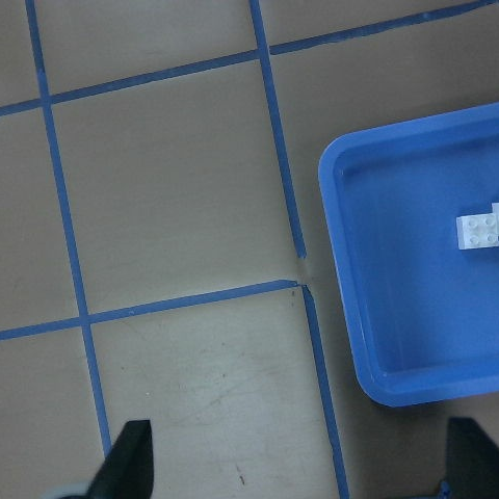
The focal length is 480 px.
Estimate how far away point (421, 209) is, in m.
0.49
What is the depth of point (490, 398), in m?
0.48
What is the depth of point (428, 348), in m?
0.49
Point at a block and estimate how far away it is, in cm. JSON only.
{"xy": [477, 229], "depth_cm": 46.4}
